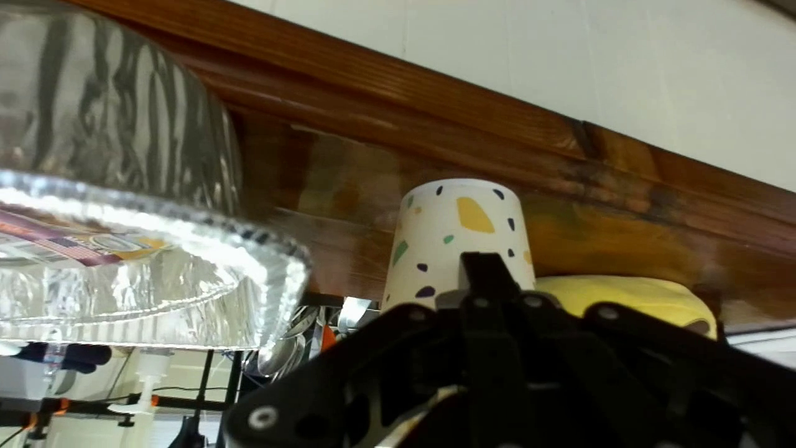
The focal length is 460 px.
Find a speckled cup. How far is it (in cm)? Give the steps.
Pixel: (460, 216)
Endpoints: (392, 252), (525, 228)
Span in the image = √((525 - 392)² + (252 - 228)²) = 135 px
Real span ≈ 5.9 cm
Distance from the camera = focal length · real span / span in the image = 460 · 5.9 / 135 = 20.1 cm
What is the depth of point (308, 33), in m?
0.171
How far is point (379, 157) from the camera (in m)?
0.192
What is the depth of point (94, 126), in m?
0.095
